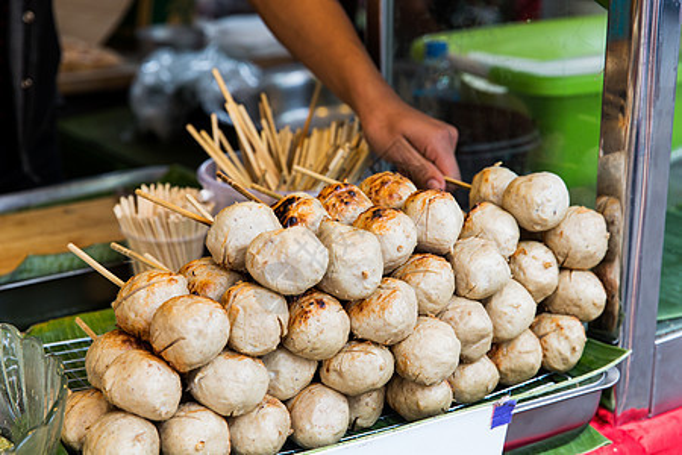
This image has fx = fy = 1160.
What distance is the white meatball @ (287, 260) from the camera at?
about 74.9cm
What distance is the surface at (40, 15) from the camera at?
about 150.3cm
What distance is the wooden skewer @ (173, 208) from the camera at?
about 82.5cm
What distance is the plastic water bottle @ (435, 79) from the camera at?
about 122.0cm
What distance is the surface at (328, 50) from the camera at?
about 114.6cm
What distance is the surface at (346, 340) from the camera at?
about 77.8cm
